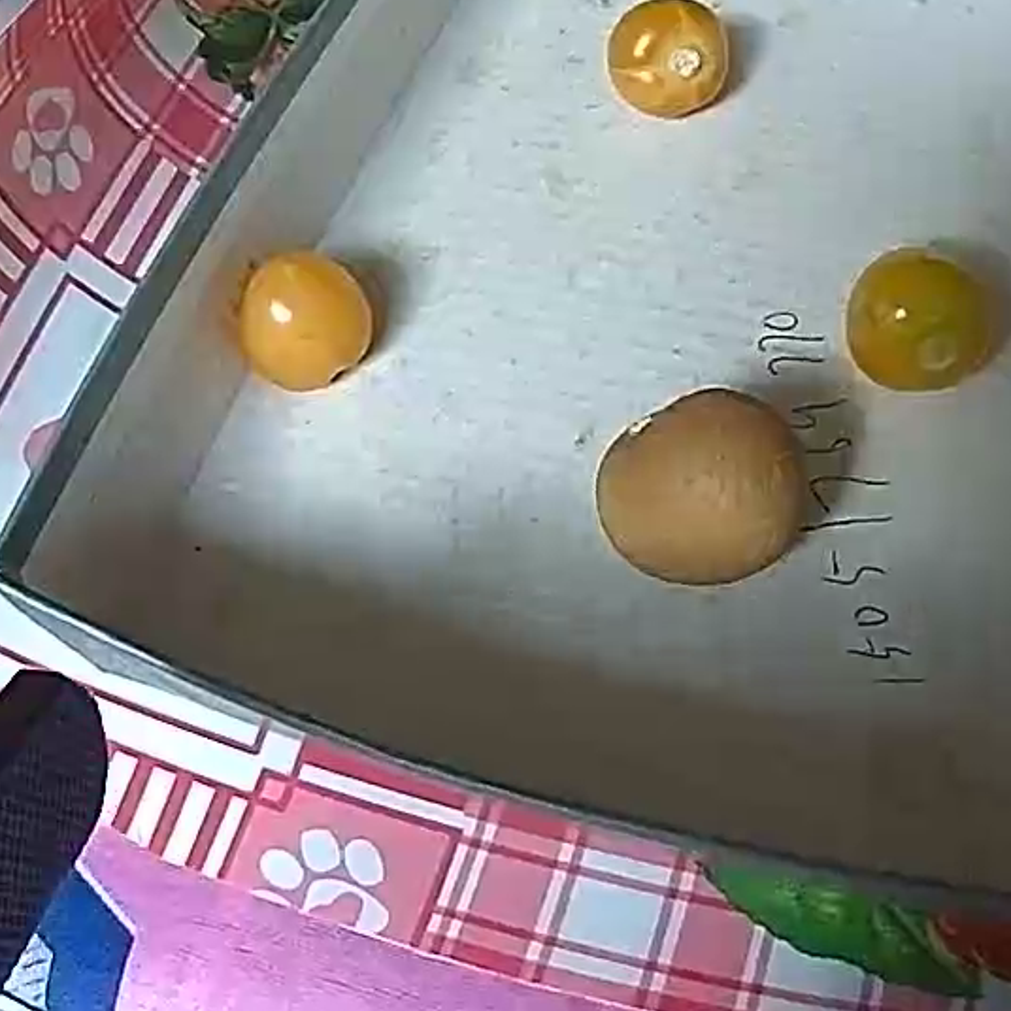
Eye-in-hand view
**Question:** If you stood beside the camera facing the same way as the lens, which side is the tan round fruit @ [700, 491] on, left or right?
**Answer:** right

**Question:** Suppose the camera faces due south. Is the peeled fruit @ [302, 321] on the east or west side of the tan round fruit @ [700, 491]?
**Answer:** east

